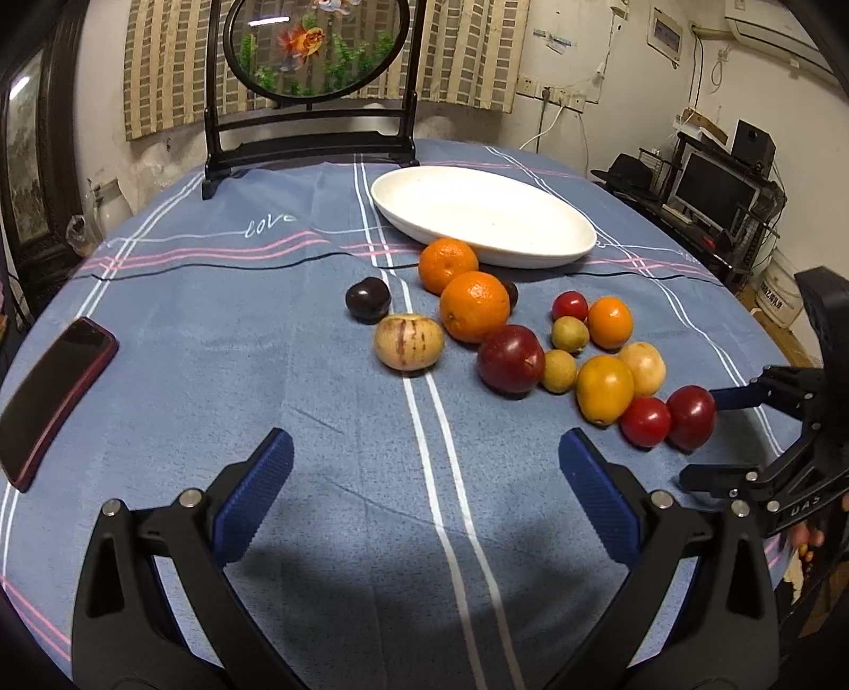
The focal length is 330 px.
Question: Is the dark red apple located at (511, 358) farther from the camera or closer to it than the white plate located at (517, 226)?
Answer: closer

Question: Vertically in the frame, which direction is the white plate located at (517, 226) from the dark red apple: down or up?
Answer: up

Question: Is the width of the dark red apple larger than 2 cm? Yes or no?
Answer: Yes.

